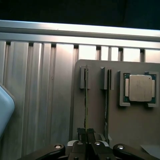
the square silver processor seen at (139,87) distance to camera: 0.210 m
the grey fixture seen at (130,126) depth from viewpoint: 0.220 m
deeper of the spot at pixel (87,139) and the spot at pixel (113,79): The spot at pixel (113,79)
